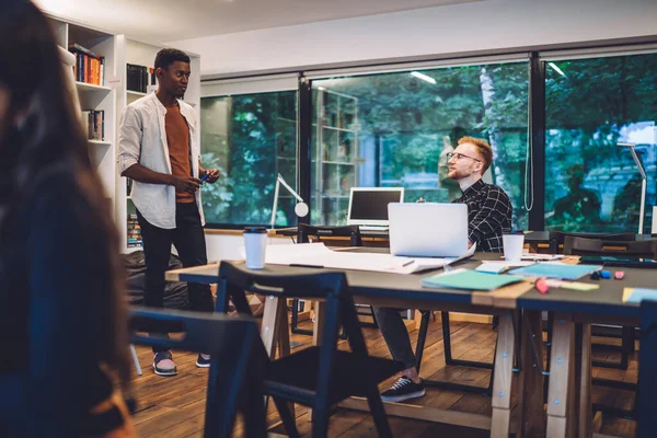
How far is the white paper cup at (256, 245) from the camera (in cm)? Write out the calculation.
Edges: (255, 227), (255, 269)
Actual size ≈ 11.9 cm
Apparent size = 269 − 227 = 42 px
Focal length ≈ 640 px
Depth = focal length × actual size ÷ apparent size = 640 × 11.9 ÷ 42 = 181.3 cm
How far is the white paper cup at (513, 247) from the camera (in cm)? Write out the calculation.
Edges: (513, 233), (513, 262)
Actual size ≈ 9.6 cm
Apparent size = 262 − 233 = 29 px
Depth = focal length × actual size ÷ apparent size = 640 × 9.6 ÷ 29 = 211.9 cm
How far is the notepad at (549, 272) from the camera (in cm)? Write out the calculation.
Edges: (509, 270), (590, 275)
Actual size ≈ 22.3 cm
Apparent size = √((590 − 509)² + (275 − 270)²) = 81 px
Depth = focal length × actual size ÷ apparent size = 640 × 22.3 ÷ 81 = 176.2 cm
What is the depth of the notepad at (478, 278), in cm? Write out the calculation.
Edges: (421, 283), (523, 278)
Actual size ≈ 24.5 cm
Apparent size = √((523 − 421)² + (283 − 278)²) = 102 px
Depth = focal length × actual size ÷ apparent size = 640 × 24.5 ÷ 102 = 153.7 cm
